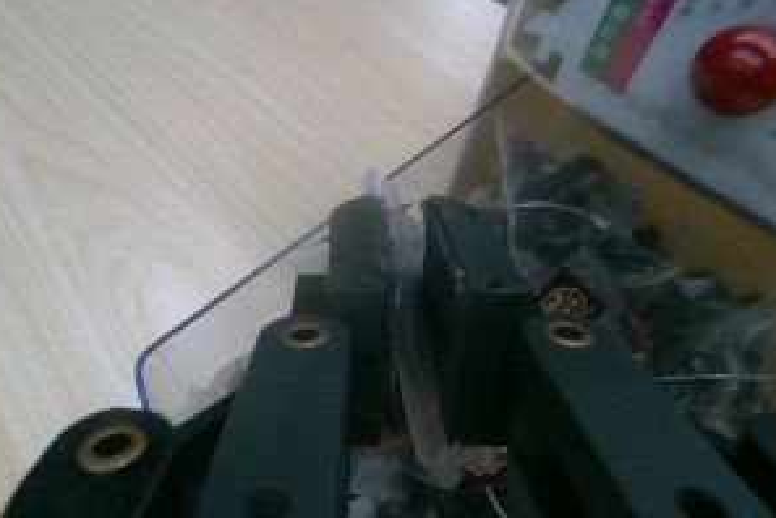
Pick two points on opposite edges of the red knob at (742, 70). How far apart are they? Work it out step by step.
Real size ≈ 1.6 cm
Opposite edges: (711, 39), (774, 102)
Apparent size = √((774 − 711)² + (102 − 39)²) = 89 px
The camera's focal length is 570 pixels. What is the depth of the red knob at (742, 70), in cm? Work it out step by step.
Depth = focal length × real size ÷ apparent size = 570 × 1.6 ÷ 89 = 10.2 cm
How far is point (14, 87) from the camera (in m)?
0.287
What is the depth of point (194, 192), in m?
0.255
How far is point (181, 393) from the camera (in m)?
0.188
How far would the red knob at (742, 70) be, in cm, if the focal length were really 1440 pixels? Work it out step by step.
Depth = focal length × real size ÷ apparent size = 1440 × 1.6 ÷ 89 = 25.9 cm
